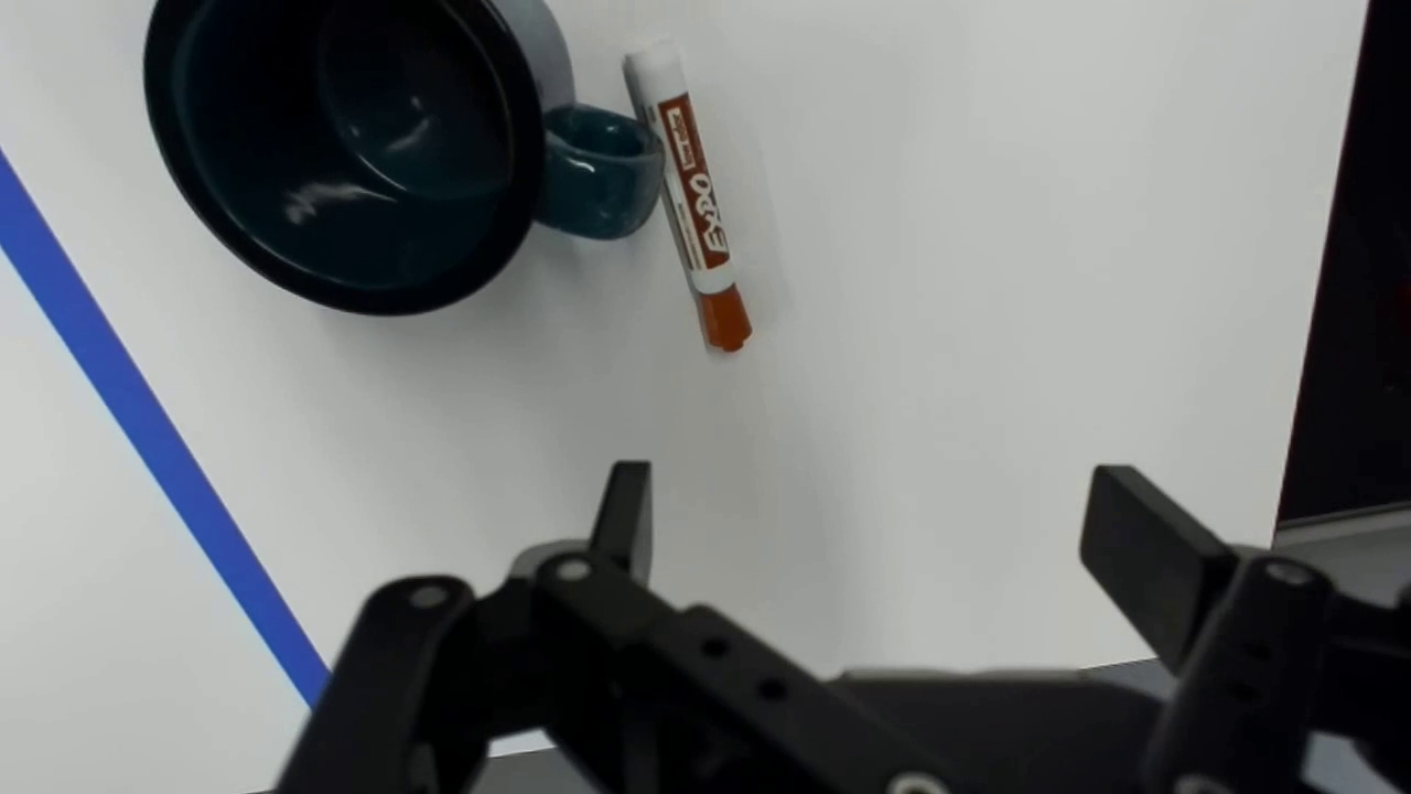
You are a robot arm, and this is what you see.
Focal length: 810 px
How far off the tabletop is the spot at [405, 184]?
0.028 metres
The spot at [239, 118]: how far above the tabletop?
0.079 metres
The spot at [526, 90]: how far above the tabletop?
0.090 metres
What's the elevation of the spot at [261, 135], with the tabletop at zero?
0.072 metres
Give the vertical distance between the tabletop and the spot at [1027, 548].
0.000 metres
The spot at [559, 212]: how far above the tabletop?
0.081 metres
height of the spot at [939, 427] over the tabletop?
0.000 metres
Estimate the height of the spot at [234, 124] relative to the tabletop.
0.081 metres
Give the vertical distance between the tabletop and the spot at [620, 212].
0.074 metres
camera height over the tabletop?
0.308 metres
